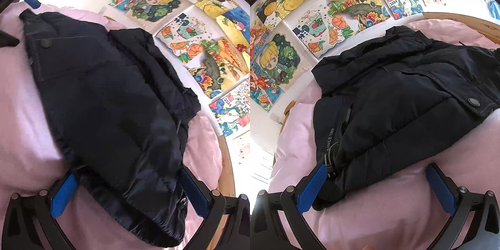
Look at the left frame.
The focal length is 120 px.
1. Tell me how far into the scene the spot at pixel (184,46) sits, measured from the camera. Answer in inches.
20.0 in.
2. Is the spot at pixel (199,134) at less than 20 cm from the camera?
No.
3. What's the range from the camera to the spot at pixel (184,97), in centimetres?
40.1 cm.
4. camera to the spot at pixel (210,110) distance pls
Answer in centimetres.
58.6 cm.
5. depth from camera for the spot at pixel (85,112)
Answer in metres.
0.088 m.
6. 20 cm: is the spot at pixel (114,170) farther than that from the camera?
No.
